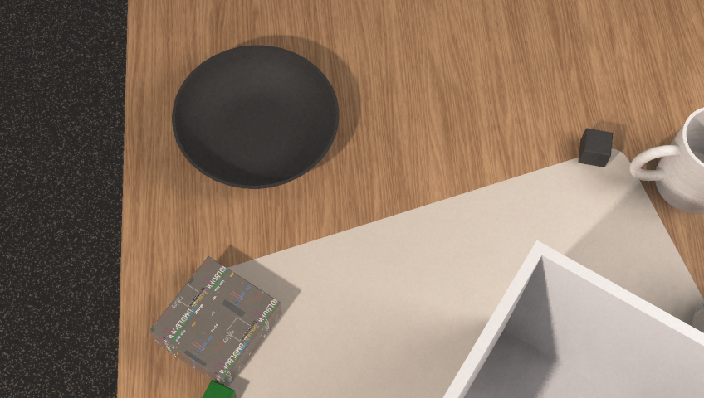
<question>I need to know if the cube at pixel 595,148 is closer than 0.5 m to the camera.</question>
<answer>No.</answer>
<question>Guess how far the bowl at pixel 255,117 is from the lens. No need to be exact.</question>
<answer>The distance between the camera and the bowl at pixel 255,117 comes out to 0.96 m.</answer>
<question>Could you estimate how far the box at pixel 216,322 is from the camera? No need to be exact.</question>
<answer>In camera coordinates, the box at pixel 216,322 has a depth of 0.84 m.</answer>
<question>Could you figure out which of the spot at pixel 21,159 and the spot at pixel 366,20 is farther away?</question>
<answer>When the spot at pixel 21,159 and the spot at pixel 366,20 are compared by camera distance, the farther is the spot at pixel 21,159.</answer>
